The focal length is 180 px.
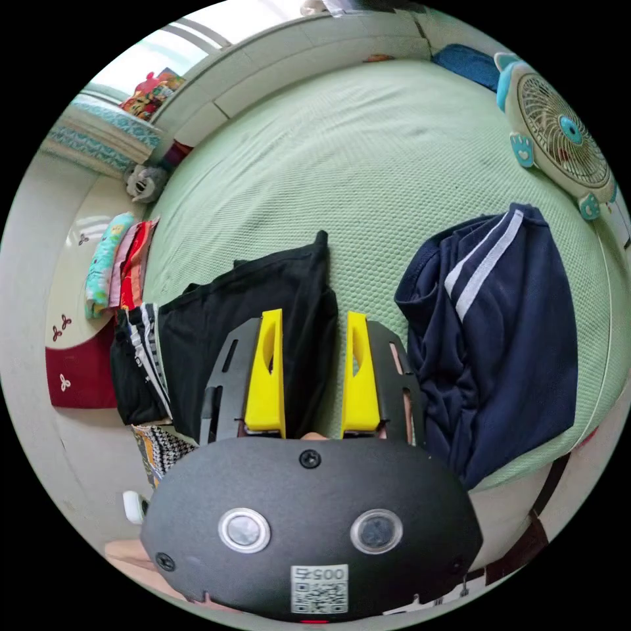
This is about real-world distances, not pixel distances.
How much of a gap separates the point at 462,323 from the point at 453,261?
6.4 cm

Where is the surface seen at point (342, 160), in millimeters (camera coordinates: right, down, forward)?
(47, -296, 266)

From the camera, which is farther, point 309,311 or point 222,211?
point 222,211

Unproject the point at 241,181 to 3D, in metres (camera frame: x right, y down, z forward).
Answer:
(-0.209, -0.375, 0.395)

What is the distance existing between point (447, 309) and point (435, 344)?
0.035 m

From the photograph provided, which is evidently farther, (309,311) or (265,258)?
(265,258)

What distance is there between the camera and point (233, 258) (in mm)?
343

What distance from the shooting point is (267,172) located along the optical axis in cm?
35.2

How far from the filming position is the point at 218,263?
0.364 meters

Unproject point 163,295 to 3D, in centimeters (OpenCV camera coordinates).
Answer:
(-52.0, -8.0, 49.0)

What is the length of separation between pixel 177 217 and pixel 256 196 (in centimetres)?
52.7

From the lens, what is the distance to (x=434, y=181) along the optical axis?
0.194m

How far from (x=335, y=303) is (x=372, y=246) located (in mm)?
92

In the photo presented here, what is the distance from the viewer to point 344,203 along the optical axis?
0.252m

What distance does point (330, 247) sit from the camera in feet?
0.827

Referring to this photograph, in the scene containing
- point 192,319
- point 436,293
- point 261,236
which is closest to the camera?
point 436,293

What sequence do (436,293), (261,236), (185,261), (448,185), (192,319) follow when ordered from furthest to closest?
(185,261)
(192,319)
(261,236)
(448,185)
(436,293)

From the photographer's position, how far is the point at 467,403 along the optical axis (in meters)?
0.137

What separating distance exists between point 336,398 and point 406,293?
153mm

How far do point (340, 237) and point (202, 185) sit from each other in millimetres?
704

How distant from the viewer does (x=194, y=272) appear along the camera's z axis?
0.410m

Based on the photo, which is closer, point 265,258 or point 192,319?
point 265,258

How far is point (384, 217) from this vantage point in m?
0.222
